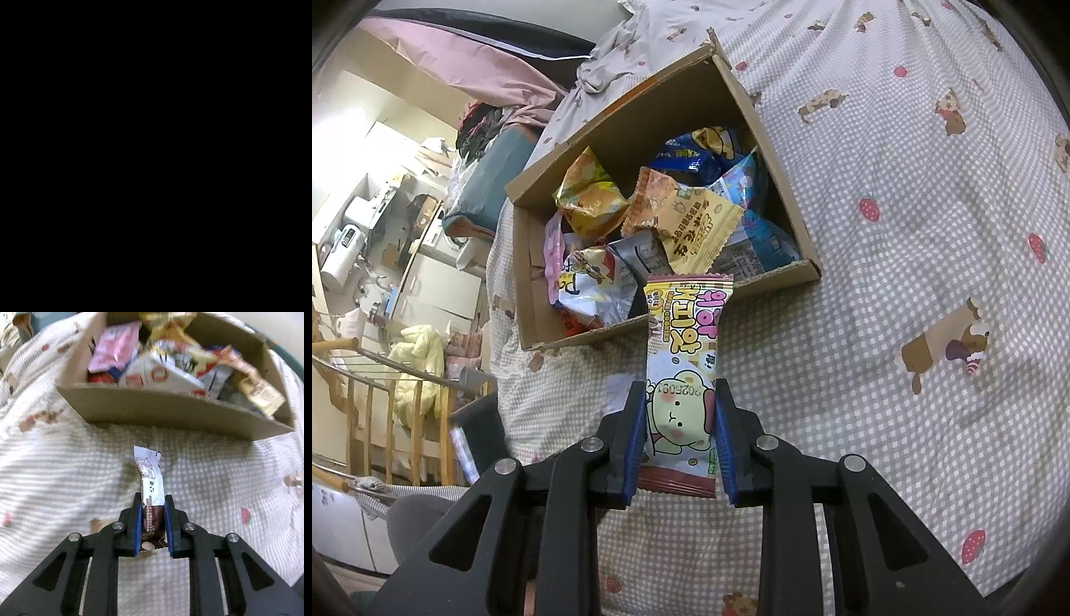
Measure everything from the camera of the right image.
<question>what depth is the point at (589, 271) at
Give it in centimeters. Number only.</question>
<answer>24.7</answer>
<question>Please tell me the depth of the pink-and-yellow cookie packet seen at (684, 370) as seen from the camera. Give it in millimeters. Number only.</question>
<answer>107</answer>
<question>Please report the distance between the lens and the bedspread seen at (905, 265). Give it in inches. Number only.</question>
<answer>6.5</answer>
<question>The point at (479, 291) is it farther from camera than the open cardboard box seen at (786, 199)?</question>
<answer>yes</answer>
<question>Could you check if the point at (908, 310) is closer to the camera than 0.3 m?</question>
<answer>yes</answer>
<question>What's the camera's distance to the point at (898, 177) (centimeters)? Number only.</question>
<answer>17.9</answer>
